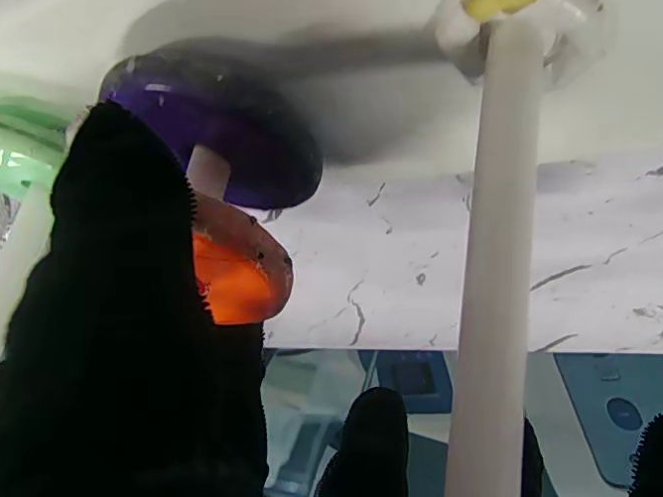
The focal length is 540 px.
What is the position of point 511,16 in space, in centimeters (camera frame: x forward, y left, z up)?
(9.9, -3.3, 4.2)

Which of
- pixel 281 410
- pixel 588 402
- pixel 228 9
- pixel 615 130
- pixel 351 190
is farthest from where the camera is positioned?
pixel 281 410

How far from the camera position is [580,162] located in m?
0.147

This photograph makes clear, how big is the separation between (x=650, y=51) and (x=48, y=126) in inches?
6.06

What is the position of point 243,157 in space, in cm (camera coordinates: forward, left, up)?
(13.7, 2.2, 2.2)

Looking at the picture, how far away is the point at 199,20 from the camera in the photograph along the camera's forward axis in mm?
114

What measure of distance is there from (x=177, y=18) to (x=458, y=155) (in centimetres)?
7.6

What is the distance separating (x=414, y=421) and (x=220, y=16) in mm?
509

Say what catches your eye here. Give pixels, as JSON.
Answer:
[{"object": "purple ring", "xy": [221, 135]}]

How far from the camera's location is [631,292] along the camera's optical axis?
216 mm

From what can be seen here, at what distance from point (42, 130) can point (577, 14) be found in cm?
14.0

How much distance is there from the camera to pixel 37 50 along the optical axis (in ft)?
0.438

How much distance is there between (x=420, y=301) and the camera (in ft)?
0.920

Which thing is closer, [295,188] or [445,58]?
[445,58]

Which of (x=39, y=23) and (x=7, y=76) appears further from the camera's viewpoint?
(x=7, y=76)

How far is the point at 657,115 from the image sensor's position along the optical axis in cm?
12.5

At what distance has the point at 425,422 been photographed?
1.791 feet

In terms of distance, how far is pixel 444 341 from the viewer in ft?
1.117
